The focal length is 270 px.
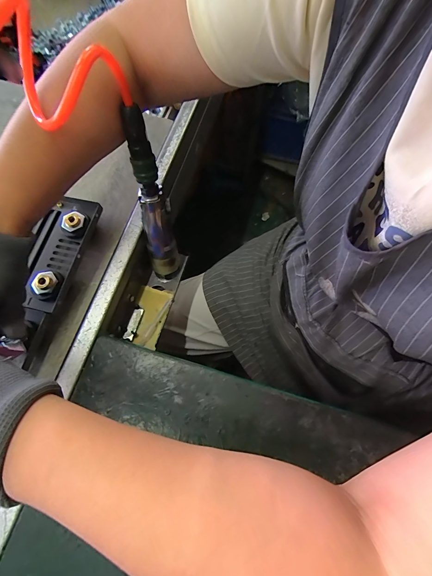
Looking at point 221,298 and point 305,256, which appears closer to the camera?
point 305,256

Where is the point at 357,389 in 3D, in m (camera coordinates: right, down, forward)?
(0.200, 0.144, 0.384)

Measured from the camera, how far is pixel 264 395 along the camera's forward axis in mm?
304

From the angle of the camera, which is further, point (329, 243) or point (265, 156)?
point (265, 156)

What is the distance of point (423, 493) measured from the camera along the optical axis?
0.123m

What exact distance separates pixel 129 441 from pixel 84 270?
261mm

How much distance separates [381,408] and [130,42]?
506 mm

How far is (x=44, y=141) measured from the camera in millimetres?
218

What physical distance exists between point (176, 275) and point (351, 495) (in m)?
0.334

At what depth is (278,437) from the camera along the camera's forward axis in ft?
0.947

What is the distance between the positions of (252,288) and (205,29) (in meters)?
0.336

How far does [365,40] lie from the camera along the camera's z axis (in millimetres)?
180

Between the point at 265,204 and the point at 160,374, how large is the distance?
115.6 centimetres

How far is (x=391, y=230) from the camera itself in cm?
18.7

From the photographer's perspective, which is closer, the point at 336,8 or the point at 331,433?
the point at 336,8

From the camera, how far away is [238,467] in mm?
154

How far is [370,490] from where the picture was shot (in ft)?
0.486

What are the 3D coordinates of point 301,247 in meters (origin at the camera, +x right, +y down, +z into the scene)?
(0.125, -0.060, 0.399)

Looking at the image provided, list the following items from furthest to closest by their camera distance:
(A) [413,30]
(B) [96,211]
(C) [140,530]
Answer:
(B) [96,211]
(A) [413,30]
(C) [140,530]

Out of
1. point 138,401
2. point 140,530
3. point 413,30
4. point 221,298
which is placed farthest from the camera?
point 221,298

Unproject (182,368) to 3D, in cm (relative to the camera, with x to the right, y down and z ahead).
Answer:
(-3.8, 9.3, 31.5)

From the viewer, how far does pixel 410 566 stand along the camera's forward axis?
0.109 metres

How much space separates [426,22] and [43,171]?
292mm
